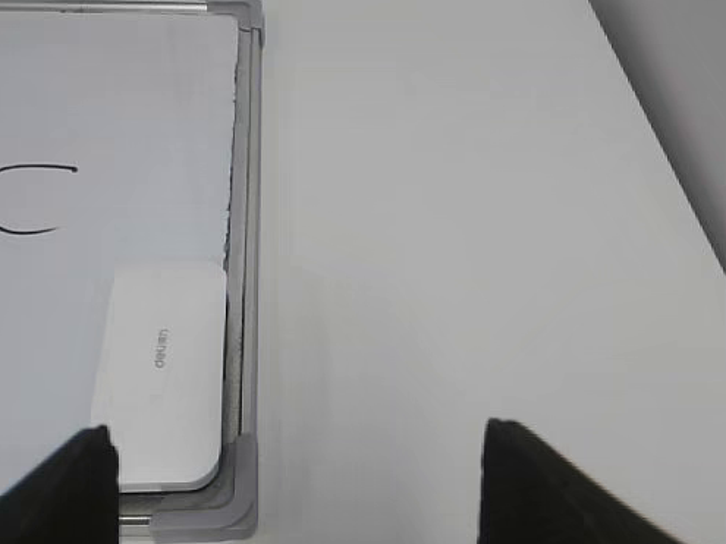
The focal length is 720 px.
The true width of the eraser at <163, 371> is 6 cm.
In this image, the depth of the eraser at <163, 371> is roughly 35 cm.
